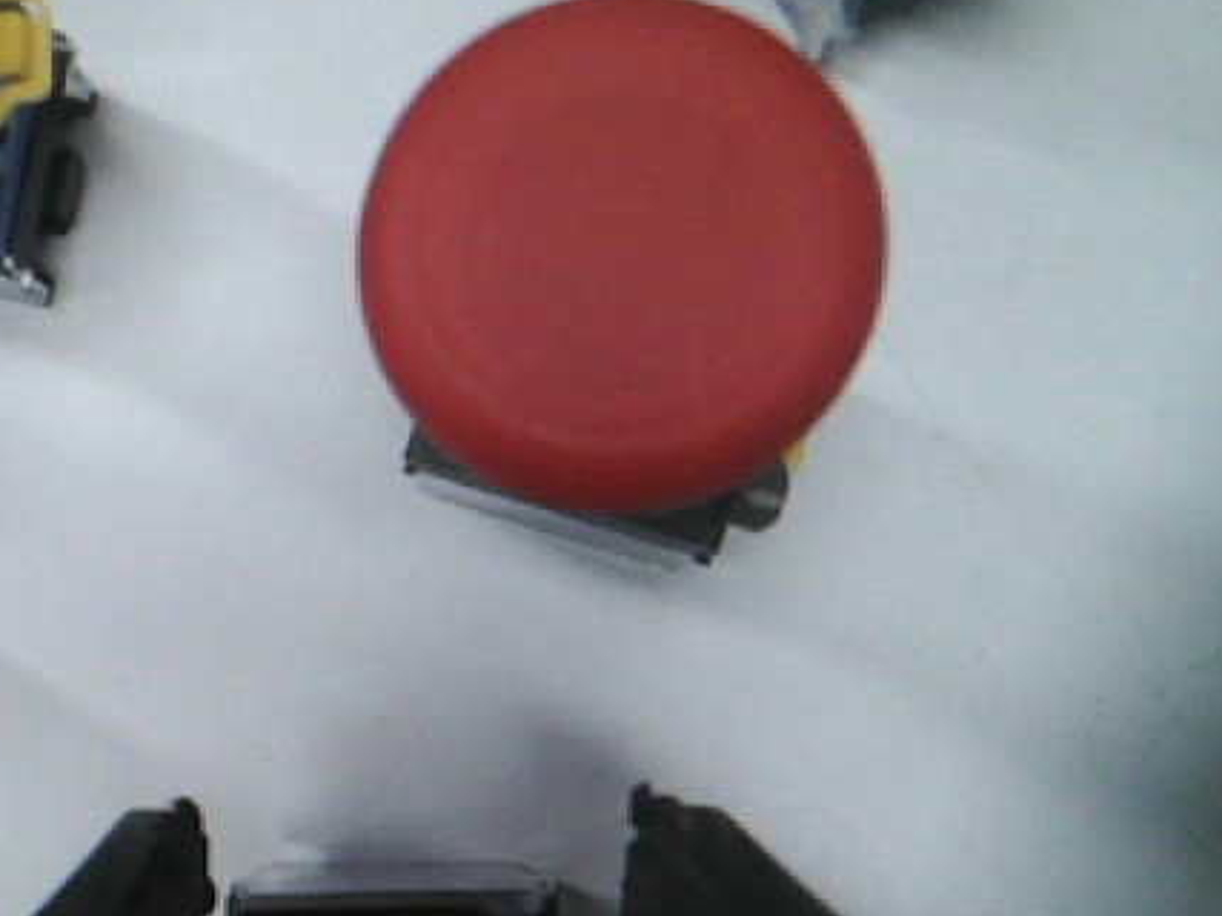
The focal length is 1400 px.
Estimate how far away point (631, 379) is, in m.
0.100
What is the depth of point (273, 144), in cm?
18.2
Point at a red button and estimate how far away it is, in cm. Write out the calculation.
Pixel: (622, 244)
Edge pixels: (362, 253), (882, 253)
Apparent size = 882 - 362 = 520 px
Actual size: about 3.7 cm
Depth = focal length * actual size / apparent size = 1400 * 3.7 / 520 = 10.0 cm
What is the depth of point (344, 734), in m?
0.176
